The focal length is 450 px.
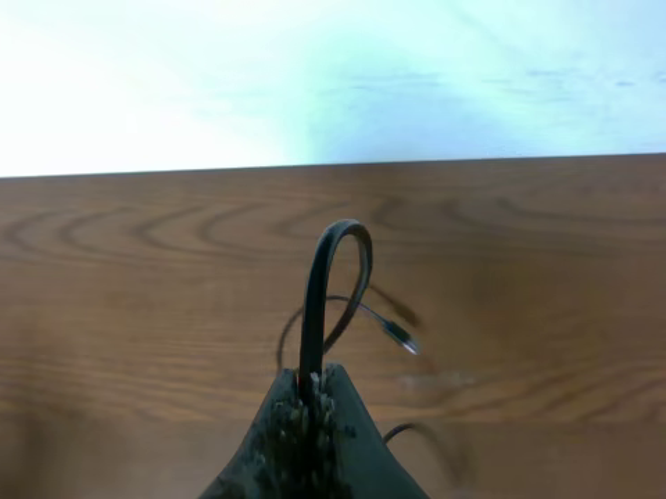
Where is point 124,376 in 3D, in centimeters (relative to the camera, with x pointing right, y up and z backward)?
(-25.2, -15.3, -52.5)

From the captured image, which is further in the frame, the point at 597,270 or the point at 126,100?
the point at 597,270

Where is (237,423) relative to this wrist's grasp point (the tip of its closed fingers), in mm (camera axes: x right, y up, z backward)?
(-100, -162, -406)

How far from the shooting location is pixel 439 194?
632 millimetres

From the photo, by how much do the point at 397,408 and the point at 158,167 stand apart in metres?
0.465

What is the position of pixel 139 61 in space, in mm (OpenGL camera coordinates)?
(-215, 209, -482)

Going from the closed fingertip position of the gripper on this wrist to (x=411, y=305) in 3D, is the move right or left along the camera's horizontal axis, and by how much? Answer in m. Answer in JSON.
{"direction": "right", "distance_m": 0.102}

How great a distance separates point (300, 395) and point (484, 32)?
1.631 ft

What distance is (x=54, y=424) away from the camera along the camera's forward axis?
19.68 inches

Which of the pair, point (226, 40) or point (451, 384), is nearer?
point (226, 40)

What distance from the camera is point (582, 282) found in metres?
0.571

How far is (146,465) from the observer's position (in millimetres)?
481

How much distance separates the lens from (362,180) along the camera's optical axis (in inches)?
25.40

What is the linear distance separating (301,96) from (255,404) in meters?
0.366

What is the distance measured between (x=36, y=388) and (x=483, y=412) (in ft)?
1.718

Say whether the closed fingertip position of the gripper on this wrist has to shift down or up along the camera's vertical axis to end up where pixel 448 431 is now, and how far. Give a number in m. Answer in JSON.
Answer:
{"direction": "down", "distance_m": 0.162}

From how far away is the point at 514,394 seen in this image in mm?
512

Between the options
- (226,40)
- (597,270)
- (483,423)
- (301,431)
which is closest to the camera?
(301,431)

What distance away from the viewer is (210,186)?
2.120 feet

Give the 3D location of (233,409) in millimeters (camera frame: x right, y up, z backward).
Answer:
(-114, -183, -508)

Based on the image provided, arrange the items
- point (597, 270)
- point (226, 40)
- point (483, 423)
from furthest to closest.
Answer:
point (597, 270)
point (483, 423)
point (226, 40)

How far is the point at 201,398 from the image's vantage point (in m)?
0.513

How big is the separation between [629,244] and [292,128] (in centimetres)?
45.3

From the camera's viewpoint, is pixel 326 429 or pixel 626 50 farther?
pixel 626 50

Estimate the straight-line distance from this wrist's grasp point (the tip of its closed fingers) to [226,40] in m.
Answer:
0.464

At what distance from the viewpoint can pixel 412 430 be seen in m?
0.496
